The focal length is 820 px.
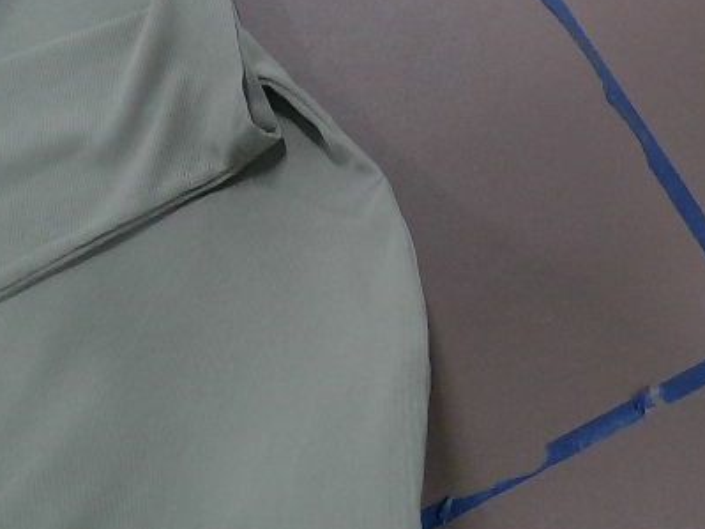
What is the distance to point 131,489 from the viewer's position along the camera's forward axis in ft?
1.343

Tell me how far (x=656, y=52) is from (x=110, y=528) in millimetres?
365

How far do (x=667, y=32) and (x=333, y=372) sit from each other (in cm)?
24.5

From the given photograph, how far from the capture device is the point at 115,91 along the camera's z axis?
1.510ft

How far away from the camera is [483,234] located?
415mm

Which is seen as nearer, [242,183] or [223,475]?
[223,475]

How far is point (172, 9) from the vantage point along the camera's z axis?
464 millimetres

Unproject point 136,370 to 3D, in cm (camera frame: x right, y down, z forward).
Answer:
(-11.2, 5.5, 42.6)

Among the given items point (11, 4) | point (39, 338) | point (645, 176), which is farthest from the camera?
point (11, 4)

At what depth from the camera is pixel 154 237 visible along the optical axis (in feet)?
1.441

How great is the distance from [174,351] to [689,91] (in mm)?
296

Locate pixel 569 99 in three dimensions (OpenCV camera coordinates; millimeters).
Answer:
(113, -85, 422)

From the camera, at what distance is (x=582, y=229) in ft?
1.337

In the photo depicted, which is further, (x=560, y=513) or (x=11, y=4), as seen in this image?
(x=11, y=4)

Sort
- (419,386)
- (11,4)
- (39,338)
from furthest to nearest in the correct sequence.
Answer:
1. (11,4)
2. (39,338)
3. (419,386)

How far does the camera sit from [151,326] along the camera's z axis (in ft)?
1.411

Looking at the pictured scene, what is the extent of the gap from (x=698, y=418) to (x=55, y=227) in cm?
34.3

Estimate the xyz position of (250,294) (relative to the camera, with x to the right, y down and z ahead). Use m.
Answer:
(-0.053, 0.016, 0.425)

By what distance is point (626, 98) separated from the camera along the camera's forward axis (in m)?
0.417

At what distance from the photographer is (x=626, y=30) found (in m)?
0.424

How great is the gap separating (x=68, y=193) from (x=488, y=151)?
23.1 cm

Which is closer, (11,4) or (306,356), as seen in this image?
(306,356)

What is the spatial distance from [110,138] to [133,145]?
0.048 ft
